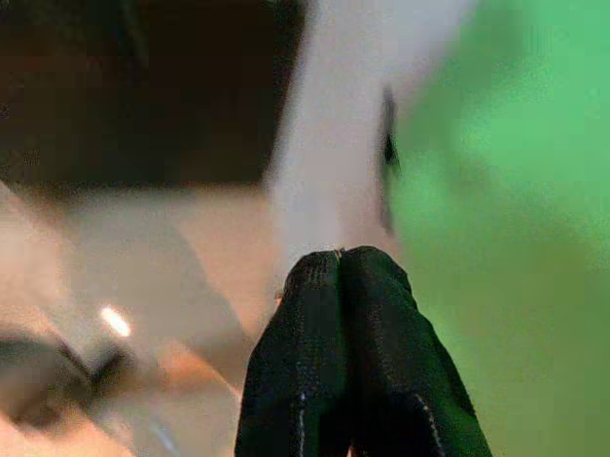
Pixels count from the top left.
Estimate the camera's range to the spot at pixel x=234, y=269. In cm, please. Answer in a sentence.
The distance between the lens and the spot at pixel x=234, y=269 is 83.3 cm.
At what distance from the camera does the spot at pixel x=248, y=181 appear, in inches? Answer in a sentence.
The distance between the lens and the spot at pixel x=248, y=181 is 33.1 in.
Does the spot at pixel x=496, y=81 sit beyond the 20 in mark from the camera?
no
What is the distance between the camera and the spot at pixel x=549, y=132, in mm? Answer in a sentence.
The spot at pixel x=549, y=132 has a depth from the camera of 186 mm.
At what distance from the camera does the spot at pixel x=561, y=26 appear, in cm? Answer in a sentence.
The camera sees the spot at pixel x=561, y=26 at a depth of 17.8 cm.
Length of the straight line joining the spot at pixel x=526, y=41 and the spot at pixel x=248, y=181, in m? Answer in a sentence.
The straight-line distance between the spot at pixel x=526, y=41 and the spot at pixel x=248, y=181 is 0.688 m.
